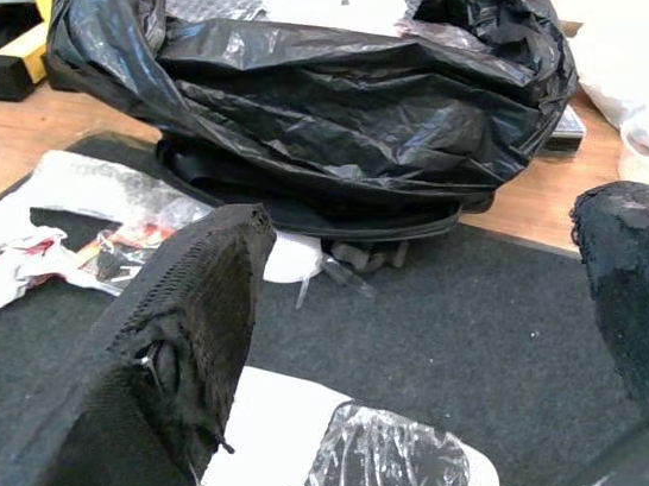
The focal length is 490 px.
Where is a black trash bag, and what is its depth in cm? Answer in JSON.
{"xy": [350, 118], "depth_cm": 44.8}
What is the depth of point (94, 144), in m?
0.670
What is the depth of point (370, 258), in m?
0.487
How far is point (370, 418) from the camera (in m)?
0.315
